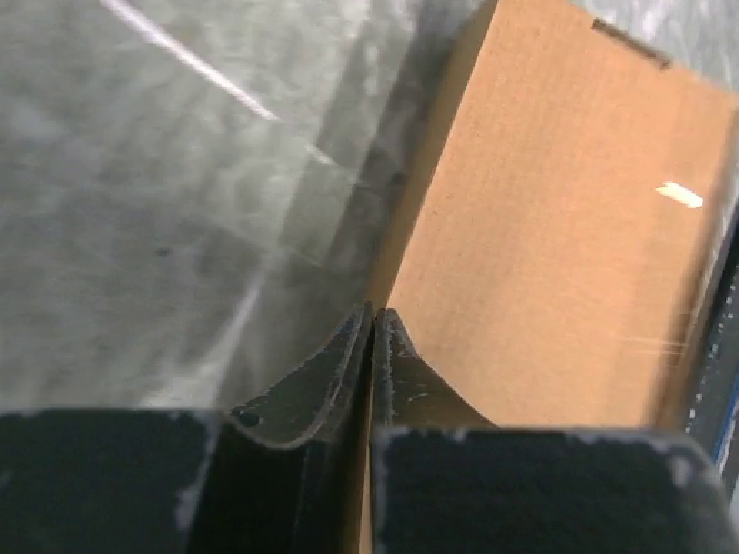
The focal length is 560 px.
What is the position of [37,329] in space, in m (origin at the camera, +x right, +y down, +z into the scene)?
(-0.083, 0.013, 0.145)

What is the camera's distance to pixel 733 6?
35.0cm

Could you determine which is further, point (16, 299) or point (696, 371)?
point (696, 371)

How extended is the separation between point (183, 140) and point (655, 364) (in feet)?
0.537

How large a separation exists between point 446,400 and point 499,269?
0.287 feet

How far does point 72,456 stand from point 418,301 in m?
0.130

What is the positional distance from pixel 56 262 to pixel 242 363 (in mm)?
61

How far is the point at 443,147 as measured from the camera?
160mm

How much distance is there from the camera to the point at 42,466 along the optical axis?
0.034 meters

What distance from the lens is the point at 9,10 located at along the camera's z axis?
0.131 m

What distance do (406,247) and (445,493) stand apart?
13.0cm

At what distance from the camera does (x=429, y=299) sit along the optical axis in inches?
6.36

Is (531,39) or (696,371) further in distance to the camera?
(696,371)

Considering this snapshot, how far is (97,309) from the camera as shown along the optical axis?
5.99 inches

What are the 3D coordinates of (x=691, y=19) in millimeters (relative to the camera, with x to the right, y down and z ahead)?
(194, -155, 319)

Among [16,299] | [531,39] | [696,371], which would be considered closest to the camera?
[16,299]

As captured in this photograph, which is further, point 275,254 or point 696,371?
point 696,371

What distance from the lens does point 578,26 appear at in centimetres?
16.9

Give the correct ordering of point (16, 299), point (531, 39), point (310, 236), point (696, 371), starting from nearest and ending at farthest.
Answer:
point (16, 299), point (531, 39), point (310, 236), point (696, 371)

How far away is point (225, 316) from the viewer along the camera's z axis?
174 millimetres

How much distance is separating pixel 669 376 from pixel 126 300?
0.170 meters

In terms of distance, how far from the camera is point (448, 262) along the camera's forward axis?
162 millimetres

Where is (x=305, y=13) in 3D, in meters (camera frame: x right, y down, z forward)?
(-0.020, -0.083, 0.174)
